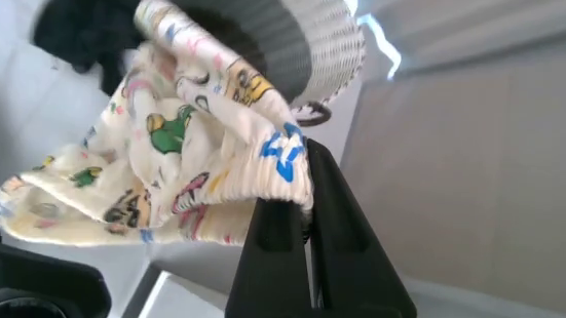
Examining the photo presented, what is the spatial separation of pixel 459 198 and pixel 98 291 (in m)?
0.97

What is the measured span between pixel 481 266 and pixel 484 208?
15.9cm

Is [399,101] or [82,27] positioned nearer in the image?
[82,27]

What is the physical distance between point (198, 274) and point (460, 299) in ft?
2.33

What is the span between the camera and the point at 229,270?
3.270 ft

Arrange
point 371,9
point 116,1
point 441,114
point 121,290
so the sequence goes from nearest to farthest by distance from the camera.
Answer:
point 116,1, point 121,290, point 441,114, point 371,9

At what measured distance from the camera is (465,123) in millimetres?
1097

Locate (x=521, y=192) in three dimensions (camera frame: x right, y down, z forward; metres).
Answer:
(0.640, 0.090, 0.908)

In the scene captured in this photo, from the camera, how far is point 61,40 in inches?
18.23

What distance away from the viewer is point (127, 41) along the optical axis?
17.00 inches

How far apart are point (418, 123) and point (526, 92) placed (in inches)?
12.71

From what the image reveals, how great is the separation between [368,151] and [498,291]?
620 millimetres

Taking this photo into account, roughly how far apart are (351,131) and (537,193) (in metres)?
0.68

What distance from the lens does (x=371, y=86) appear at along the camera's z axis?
1464 mm

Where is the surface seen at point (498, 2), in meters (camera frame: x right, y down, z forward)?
(0.787, -0.572, 1.227)

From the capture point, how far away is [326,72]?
804 millimetres

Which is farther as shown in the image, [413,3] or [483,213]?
[413,3]

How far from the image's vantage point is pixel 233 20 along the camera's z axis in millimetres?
851

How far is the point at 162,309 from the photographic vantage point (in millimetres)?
721

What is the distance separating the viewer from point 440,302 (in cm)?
91.1

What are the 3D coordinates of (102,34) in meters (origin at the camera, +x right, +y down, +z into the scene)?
(-0.241, -0.166, 0.429)

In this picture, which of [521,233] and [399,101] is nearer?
[521,233]

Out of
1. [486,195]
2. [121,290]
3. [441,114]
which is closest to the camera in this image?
[121,290]
